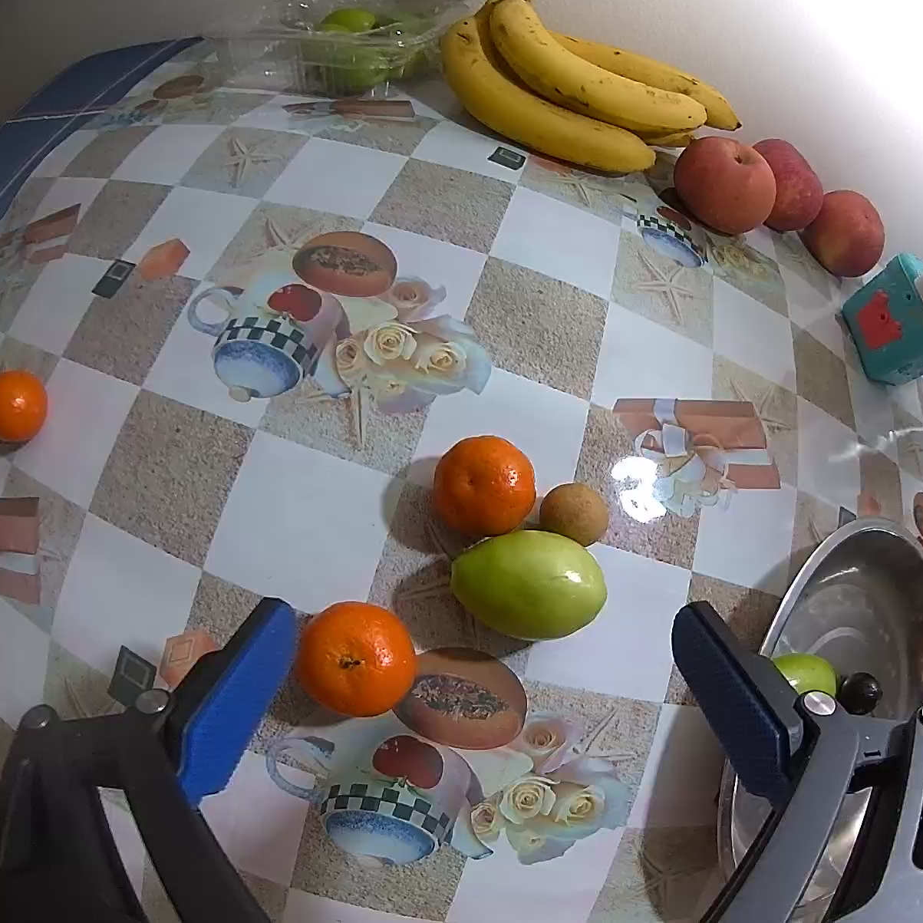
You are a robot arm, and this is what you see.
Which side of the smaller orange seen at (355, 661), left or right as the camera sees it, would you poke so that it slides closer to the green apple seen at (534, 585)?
left

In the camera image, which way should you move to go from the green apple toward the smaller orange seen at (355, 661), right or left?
left

